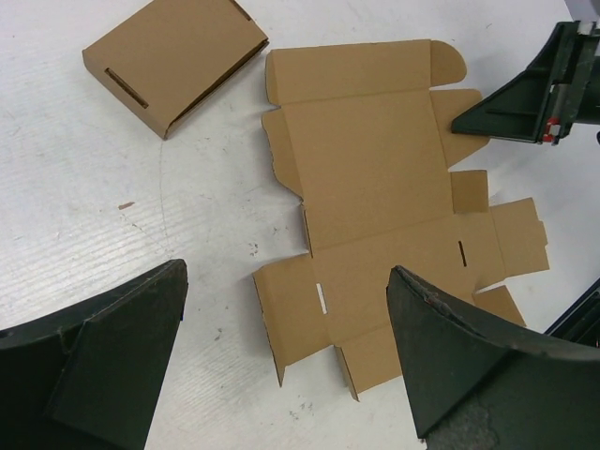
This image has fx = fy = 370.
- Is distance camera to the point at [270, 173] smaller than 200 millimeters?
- nope
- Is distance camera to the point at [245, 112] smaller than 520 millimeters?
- yep
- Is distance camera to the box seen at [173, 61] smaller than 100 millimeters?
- nope
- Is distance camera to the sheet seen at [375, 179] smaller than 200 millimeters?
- nope
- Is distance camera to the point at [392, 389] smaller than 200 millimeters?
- nope
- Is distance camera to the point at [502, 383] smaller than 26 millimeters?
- nope
